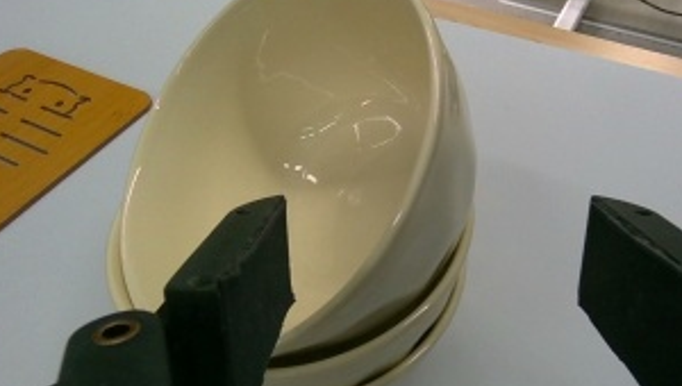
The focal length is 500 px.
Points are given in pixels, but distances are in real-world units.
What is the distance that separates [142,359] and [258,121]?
0.475 ft

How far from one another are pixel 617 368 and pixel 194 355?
8.27 inches

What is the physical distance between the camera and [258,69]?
0.630 feet

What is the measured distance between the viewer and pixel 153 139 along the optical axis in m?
0.184

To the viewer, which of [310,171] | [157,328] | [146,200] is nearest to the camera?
[157,328]

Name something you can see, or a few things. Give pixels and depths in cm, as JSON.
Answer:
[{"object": "top bowl", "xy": [330, 121], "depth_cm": 19.4}]

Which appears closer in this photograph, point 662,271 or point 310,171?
point 662,271

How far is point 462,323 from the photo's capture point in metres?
0.231

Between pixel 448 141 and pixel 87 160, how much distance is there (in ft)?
0.904

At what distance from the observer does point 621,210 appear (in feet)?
0.278

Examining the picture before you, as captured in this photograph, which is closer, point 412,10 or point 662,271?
point 662,271

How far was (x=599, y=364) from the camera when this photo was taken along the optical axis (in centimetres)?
21.3

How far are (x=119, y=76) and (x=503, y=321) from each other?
1.040 ft

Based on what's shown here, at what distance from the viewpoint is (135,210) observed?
0.175 meters

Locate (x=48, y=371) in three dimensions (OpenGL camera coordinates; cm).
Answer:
(-12.9, -7.9, -23.1)

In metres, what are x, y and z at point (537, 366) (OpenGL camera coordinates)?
(0.089, -0.079, -0.215)

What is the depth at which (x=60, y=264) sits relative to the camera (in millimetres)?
270

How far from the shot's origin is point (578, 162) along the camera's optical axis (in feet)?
0.971
